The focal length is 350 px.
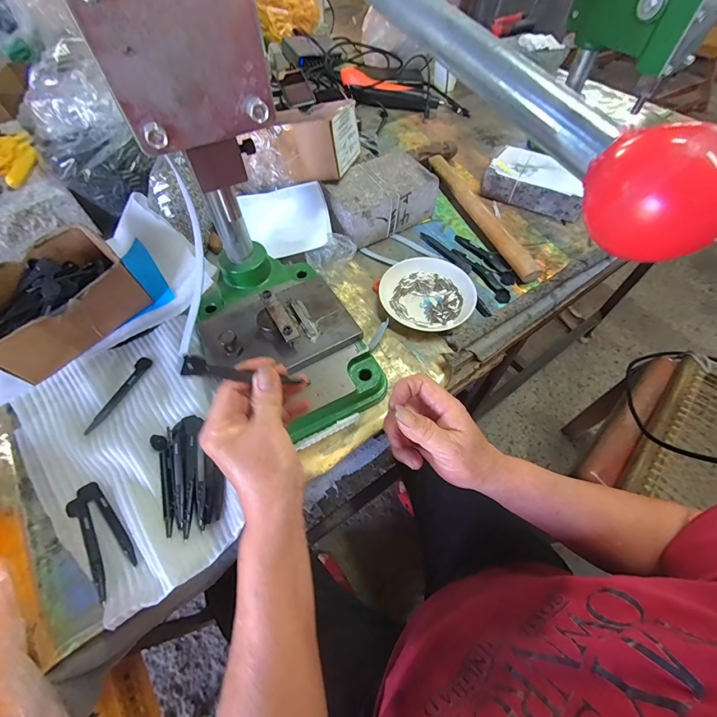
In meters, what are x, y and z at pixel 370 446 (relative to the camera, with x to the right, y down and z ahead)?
(0.012, 0.092, 0.369)

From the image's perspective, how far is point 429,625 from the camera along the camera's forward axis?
0.339 meters

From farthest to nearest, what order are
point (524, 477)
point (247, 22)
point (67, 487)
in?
1. point (67, 487)
2. point (524, 477)
3. point (247, 22)

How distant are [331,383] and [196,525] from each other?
0.175 metres

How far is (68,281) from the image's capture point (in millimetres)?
398

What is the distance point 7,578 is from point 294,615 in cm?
28.0

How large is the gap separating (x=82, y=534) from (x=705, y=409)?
0.784 metres

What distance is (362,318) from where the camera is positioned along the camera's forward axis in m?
0.453

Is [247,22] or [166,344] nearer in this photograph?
[247,22]

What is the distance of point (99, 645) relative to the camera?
0.287 meters

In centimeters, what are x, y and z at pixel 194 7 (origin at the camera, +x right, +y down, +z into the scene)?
(-7.3, -15.6, 15.7)

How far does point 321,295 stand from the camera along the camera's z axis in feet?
1.313

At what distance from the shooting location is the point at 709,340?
1.015 m

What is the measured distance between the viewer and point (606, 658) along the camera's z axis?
19.5cm

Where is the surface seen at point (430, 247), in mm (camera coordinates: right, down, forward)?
(104, -159, 508)

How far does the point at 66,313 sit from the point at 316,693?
40.9 cm

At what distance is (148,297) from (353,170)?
1.075 feet

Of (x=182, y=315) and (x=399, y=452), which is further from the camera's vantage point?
(x=182, y=315)

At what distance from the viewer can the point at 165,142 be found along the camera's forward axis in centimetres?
18.6

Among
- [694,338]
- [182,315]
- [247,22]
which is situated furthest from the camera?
[694,338]

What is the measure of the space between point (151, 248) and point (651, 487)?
716 mm

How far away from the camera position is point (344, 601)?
438mm

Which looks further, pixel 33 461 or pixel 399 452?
pixel 33 461
